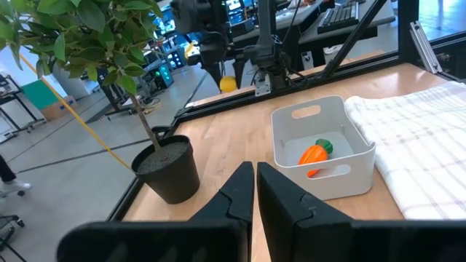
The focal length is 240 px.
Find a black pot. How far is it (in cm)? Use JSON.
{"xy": [173, 180], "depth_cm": 42.5}
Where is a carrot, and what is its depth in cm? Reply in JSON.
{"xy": [317, 152], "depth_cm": 40.4}
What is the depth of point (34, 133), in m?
5.182
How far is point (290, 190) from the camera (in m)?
0.076
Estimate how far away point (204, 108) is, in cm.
83.9
